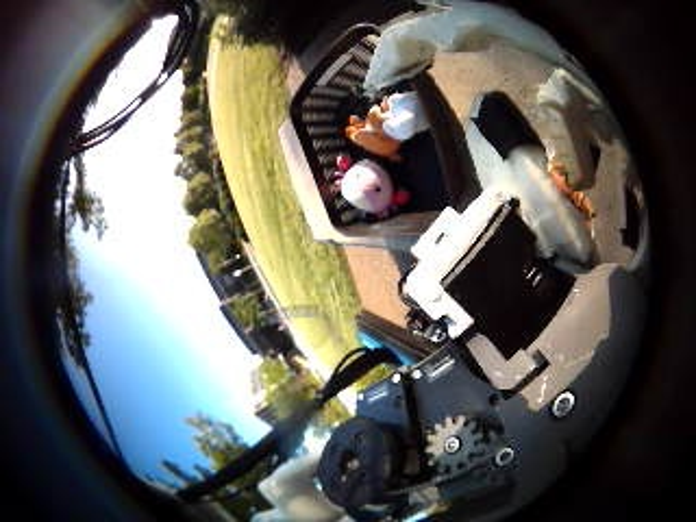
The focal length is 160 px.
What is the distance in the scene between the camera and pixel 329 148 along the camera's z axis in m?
0.378

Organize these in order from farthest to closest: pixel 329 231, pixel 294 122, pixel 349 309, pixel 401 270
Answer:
pixel 349 309
pixel 401 270
pixel 329 231
pixel 294 122

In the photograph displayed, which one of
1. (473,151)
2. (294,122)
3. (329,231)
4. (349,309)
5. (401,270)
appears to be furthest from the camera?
(349,309)

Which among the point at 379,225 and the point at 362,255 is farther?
the point at 362,255

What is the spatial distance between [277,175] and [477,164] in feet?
8.266

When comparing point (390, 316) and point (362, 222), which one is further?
point (390, 316)

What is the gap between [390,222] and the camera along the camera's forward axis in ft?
1.121

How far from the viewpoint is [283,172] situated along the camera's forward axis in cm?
195.8

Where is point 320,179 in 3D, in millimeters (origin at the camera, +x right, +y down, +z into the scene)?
(-64, -192, 380)

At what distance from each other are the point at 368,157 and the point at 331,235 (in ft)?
1.314

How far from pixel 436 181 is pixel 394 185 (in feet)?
0.336

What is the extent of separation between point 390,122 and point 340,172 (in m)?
0.180

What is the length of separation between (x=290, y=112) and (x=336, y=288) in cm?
216.8

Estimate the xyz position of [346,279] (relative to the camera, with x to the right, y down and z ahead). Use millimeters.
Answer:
(1, 267, 1978)

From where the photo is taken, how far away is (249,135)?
2.341m

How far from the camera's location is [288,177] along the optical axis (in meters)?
1.923

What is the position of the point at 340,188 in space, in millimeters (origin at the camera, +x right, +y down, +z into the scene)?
(-16, -177, 401)

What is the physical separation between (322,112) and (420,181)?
316mm

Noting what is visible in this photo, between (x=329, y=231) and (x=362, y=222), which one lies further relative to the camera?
(x=329, y=231)

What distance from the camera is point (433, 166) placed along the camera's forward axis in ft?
0.912

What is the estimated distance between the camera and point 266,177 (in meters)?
2.502

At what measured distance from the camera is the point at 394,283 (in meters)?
1.377

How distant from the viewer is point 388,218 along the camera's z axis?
0.378 meters
